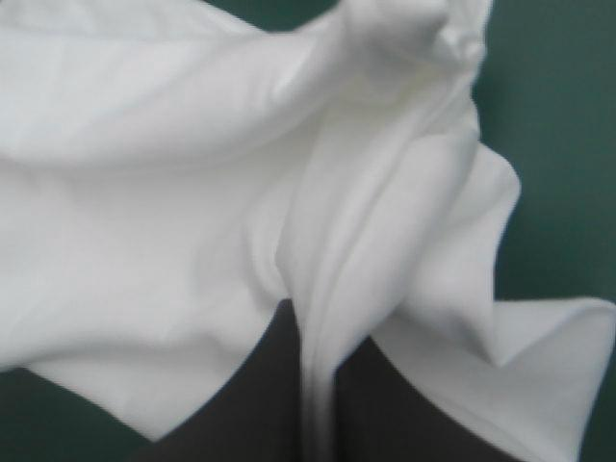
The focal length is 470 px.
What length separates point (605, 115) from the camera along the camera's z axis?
12.9 centimetres

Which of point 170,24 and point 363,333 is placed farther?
point 170,24

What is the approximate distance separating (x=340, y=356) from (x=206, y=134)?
96 mm

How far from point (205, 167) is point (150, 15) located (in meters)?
0.062

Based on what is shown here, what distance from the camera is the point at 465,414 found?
13.5cm

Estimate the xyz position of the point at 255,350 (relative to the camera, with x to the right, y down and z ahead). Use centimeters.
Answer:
(-1.0, 2.8, 9.2)

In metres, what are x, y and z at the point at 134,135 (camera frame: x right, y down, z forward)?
(-0.060, -0.025, 0.165)

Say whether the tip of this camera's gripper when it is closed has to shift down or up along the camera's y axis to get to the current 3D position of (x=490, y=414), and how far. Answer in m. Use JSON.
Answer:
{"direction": "down", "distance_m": 0.025}

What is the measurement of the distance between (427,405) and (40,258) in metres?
0.160

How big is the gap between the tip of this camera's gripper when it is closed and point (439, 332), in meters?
0.037

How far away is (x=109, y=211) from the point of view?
17.8 cm

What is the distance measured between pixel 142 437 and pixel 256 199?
4.04 inches

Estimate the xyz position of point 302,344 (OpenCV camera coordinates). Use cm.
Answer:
(-0.1, 2.7, 9.5)

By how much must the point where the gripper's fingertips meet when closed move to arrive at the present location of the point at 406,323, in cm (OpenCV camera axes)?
(2.8, 0.1, 1.6)

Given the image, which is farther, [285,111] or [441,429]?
[285,111]

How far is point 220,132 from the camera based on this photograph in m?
0.158

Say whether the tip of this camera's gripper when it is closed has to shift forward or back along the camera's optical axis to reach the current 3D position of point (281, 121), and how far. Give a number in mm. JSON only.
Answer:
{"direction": "forward", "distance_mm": 33}

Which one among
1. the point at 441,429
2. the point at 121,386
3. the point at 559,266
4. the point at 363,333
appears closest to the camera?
the point at 441,429

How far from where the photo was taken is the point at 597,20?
5.14 inches

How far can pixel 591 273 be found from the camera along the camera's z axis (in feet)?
0.422

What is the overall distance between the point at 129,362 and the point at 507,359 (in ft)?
0.408

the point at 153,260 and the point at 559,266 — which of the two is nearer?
the point at 559,266

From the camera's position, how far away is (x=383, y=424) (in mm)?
68

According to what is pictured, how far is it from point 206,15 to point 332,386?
137 mm

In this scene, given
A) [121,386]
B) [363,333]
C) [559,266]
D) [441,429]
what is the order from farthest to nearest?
1. [121,386]
2. [559,266]
3. [363,333]
4. [441,429]

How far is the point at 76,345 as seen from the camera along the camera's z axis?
0.172 m

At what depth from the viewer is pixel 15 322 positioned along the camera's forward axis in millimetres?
177
